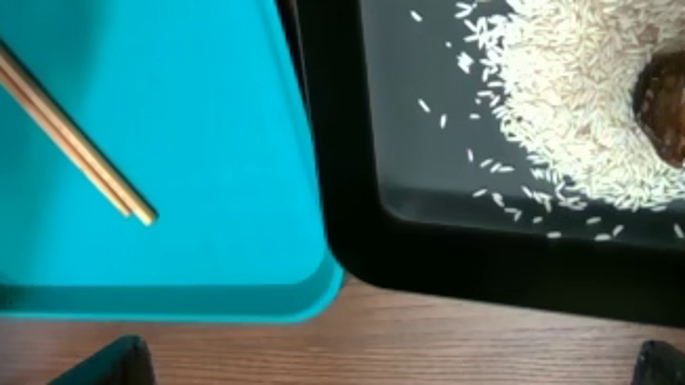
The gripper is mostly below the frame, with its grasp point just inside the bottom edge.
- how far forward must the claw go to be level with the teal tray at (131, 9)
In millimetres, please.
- Something like 253 mm.
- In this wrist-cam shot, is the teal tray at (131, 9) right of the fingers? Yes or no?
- No
